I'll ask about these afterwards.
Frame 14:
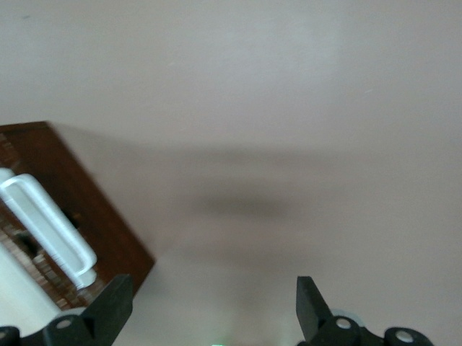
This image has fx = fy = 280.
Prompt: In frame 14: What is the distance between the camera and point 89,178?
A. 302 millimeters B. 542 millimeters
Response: B. 542 millimeters

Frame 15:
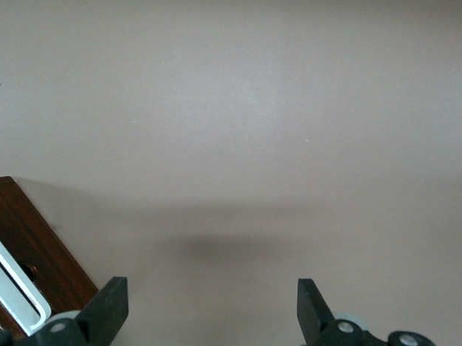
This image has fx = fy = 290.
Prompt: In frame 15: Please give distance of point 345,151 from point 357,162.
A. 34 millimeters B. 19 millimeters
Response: A. 34 millimeters

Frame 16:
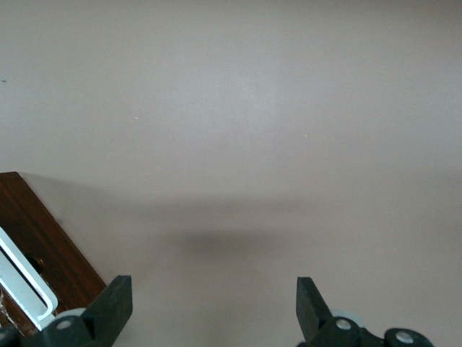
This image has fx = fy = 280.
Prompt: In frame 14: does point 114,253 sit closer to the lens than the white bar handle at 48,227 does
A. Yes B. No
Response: B. No

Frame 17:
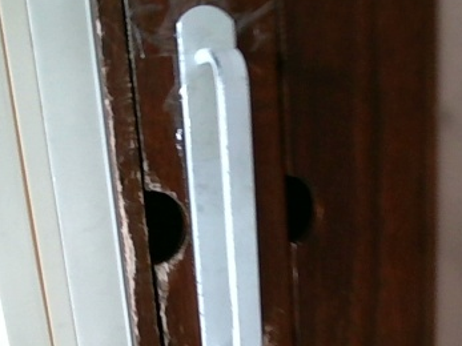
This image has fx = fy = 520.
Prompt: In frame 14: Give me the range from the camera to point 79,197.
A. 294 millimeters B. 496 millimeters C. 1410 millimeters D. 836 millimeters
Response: B. 496 millimeters

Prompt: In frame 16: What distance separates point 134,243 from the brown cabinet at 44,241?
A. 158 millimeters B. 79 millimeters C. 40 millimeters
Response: A. 158 millimeters

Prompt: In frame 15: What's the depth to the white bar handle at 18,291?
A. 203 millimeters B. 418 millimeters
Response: B. 418 millimeters

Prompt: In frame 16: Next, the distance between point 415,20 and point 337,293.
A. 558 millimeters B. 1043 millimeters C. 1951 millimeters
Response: A. 558 millimeters

